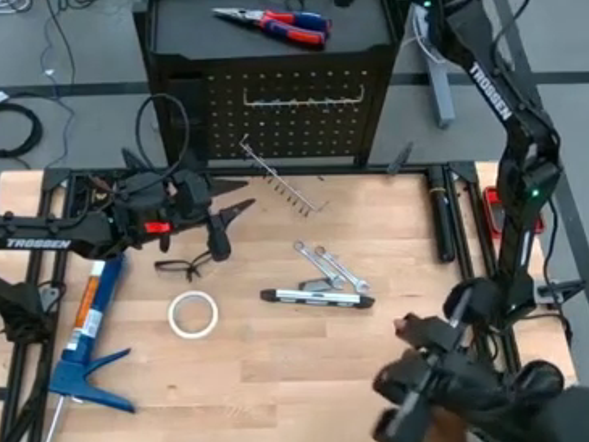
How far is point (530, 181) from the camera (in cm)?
73.8
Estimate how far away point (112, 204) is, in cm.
81.8
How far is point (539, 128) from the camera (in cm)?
70.1
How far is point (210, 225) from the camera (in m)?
0.85
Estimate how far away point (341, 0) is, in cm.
73.7
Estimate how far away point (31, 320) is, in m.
0.92
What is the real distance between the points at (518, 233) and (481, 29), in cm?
31.5
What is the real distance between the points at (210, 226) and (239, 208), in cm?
5.7
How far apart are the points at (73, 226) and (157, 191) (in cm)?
14.3
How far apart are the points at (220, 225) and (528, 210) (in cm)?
47.5
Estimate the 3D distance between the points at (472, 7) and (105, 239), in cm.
63.0
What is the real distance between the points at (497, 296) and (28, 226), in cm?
78.8
